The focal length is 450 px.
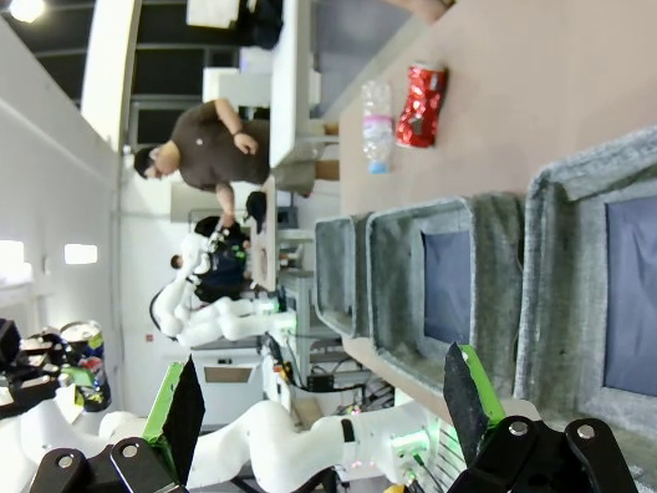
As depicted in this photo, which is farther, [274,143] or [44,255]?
[44,255]

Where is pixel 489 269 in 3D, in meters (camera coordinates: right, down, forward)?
(0.162, 0.023, 0.440)

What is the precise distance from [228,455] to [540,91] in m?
0.830

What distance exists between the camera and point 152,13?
197.60 inches

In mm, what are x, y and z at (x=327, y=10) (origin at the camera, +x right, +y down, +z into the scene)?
(14, -2481, 4377)

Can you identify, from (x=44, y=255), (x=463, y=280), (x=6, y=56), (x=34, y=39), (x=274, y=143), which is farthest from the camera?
(x=34, y=39)

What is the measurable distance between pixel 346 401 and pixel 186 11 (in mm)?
5040

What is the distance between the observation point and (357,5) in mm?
3527

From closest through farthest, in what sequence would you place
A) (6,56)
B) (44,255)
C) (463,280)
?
(463,280)
(6,56)
(44,255)

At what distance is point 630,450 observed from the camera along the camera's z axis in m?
0.261

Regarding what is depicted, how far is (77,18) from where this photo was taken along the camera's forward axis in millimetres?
4500

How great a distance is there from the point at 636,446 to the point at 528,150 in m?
0.316

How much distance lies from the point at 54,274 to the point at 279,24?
2788mm

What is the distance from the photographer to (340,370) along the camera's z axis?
255.0 cm

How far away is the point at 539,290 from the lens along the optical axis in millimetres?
356

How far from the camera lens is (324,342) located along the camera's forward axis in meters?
2.421

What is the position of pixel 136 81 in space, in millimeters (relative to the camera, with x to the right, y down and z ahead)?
(-2471, -2142, 5289)

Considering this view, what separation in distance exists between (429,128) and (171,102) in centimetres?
556.2

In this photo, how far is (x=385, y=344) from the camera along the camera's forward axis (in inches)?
27.39

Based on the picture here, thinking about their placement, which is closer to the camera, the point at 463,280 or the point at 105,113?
the point at 463,280

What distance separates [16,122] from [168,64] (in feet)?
10.207

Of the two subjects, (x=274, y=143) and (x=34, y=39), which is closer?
(x=274, y=143)

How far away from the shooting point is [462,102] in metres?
0.579
